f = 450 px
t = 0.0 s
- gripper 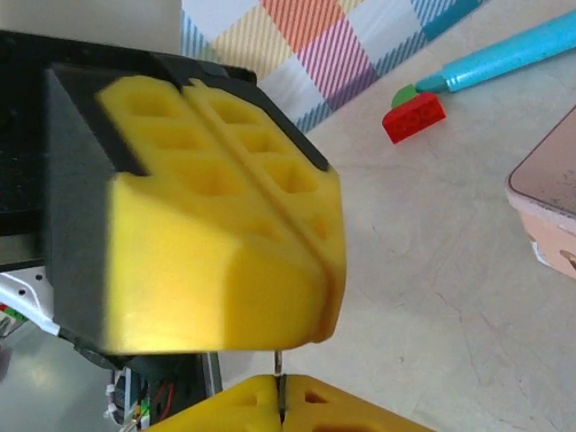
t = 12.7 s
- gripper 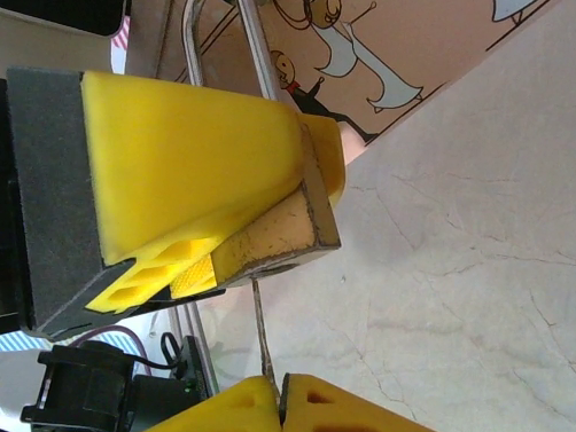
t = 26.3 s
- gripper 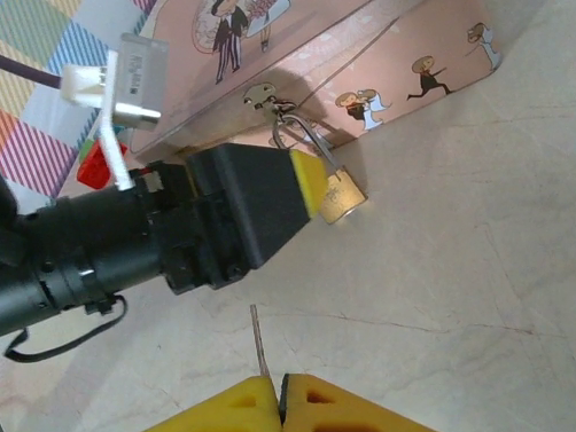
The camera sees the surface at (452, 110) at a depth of 27 cm.
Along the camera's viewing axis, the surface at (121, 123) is 24 cm out.
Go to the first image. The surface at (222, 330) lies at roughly 8 cm from the camera.
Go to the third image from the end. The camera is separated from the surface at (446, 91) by 53 cm.
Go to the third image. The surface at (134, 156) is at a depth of 32 cm.
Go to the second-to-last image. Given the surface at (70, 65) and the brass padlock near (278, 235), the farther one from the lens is the surface at (70, 65).
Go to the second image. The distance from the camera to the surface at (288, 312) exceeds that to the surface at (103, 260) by 26 cm.
